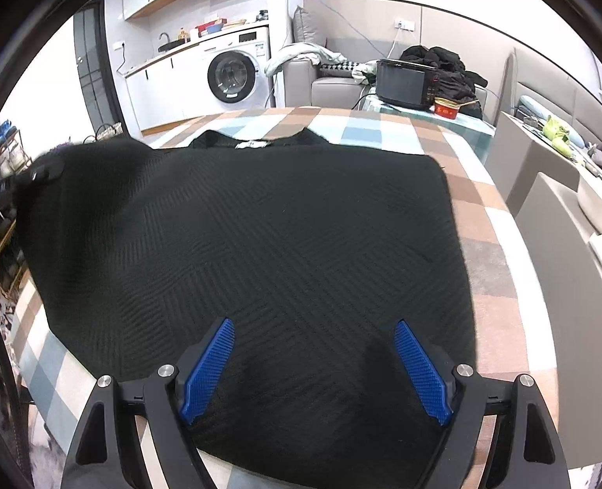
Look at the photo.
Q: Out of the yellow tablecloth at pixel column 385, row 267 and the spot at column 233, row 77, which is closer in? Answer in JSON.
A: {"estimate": null}
Q: Where along the depth axis is the spot at column 488, row 362, counting from the camera, in mm? No need to be exact. Answer in JSON.
A: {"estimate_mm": 110}
Q: Check which of the spot at column 208, row 65 and the spot at column 356, row 458 is farther from the camera. Answer in JSON.
A: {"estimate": "spot at column 208, row 65"}
Q: Is there a black sweater in this image? Answer in JSON.
A: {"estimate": true}
